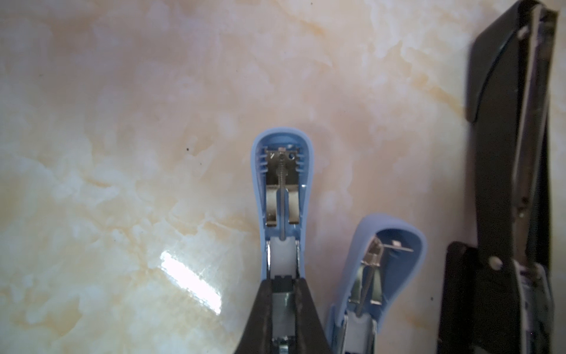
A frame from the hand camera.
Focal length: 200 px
Does the spot at pixel (500, 292) sit beyond the 0.08 metres mark from the camera?
A. No
B. Yes
Answer:
B
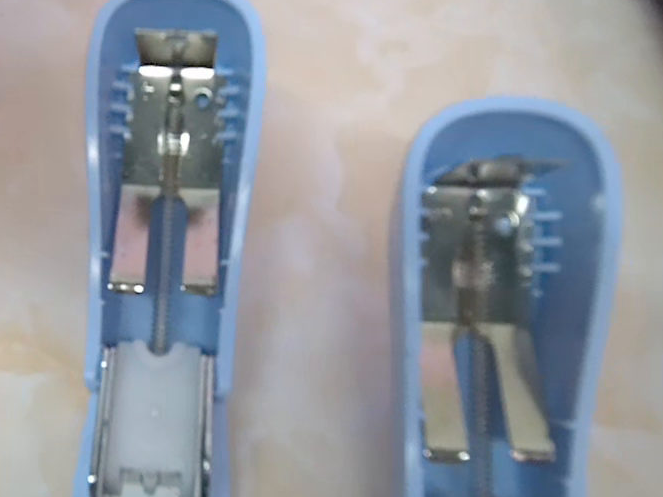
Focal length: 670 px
Does the spot at pixel (348, 483) sit beyond the 0.2 metres mark from the camera?
A. No
B. Yes
Answer:
A
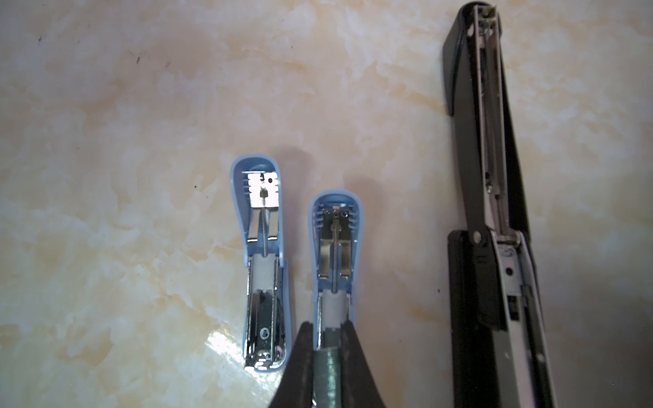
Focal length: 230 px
Does the spot at pixel (537, 372) sit beyond the 0.17 metres mark from the camera?
A. No
B. Yes
Answer:
A
